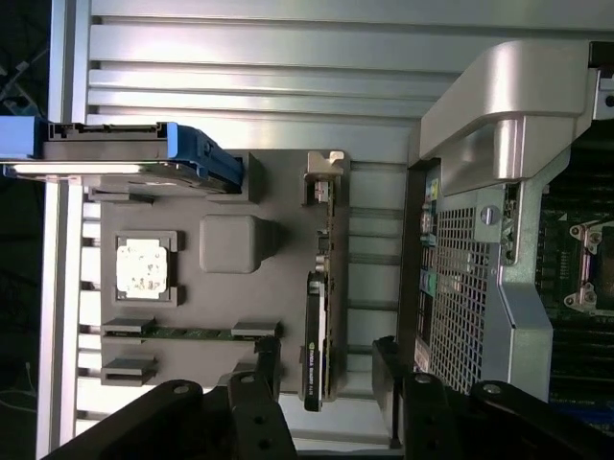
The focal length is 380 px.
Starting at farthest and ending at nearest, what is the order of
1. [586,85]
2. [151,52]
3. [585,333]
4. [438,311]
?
[151,52] > [585,333] > [438,311] > [586,85]

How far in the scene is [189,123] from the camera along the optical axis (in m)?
0.337

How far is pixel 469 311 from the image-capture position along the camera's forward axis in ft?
0.660

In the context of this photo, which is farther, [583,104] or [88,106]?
[88,106]

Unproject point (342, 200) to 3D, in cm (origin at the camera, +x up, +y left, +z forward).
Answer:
(2.9, -3.1, 32.3)

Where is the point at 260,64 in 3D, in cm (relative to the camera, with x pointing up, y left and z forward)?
(14.9, 4.0, 32.9)

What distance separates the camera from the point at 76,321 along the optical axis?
1.131ft

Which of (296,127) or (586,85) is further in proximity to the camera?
(296,127)

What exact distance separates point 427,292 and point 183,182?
19.1 centimetres

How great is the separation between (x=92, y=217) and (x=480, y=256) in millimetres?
322

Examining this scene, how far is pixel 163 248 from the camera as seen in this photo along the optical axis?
1.039ft

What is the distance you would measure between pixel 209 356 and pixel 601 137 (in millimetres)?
356

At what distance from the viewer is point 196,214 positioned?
32.9cm

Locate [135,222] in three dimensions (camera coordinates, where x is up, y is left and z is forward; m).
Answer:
(0.011, 0.150, 0.332)

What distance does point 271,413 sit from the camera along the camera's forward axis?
85 mm

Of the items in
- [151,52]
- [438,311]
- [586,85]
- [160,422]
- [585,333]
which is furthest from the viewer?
[151,52]

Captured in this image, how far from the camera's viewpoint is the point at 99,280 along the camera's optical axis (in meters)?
0.346

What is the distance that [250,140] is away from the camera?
333mm

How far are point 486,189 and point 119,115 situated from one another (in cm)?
31.6

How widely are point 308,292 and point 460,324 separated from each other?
0.312ft

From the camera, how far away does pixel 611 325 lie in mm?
296

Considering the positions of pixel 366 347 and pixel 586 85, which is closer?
pixel 586 85

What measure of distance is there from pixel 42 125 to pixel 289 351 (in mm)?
242
